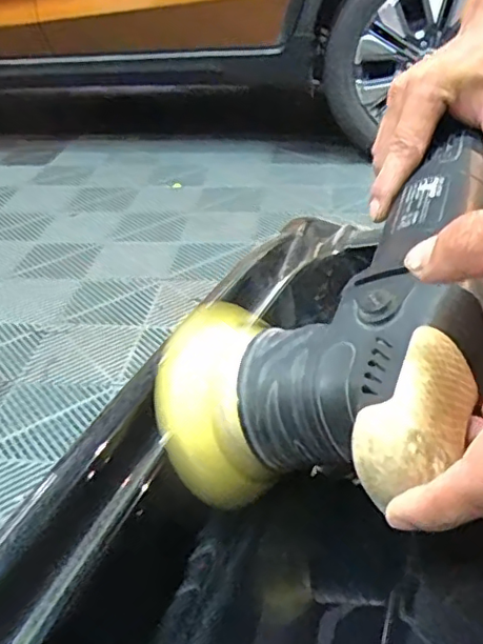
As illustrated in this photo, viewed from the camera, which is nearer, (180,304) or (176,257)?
(180,304)

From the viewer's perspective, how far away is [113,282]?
4.546ft

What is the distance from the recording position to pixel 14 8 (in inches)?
61.17

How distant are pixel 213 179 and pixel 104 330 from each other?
0.740 m

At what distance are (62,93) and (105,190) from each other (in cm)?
61.5

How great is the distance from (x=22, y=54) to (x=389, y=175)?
1.822 metres

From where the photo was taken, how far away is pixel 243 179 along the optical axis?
1.796m

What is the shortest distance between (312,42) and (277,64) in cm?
11.3

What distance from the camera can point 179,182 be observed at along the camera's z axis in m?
1.862

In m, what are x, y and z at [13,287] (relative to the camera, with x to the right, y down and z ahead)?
(-0.518, -0.077, 1.382)

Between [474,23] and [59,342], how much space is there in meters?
0.983

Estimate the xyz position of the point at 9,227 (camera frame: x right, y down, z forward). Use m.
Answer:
(-0.617, -0.250, 1.628)

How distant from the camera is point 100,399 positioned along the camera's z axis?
1055 mm

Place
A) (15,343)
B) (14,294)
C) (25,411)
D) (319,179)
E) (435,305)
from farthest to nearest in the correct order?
(319,179) → (14,294) → (15,343) → (25,411) → (435,305)

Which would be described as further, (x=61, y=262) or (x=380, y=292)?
(x=61, y=262)

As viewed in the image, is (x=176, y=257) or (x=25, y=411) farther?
(x=176, y=257)

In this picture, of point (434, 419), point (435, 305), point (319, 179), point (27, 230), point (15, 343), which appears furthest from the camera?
point (319, 179)

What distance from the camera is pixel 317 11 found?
172.0cm

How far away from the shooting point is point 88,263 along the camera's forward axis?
1467mm

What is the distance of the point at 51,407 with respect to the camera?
1.042 m

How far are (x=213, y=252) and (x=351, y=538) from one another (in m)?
1.219

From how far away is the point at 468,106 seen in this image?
0.374 meters

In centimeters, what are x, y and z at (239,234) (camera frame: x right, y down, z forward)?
(-0.5, -22.7, 158.7)
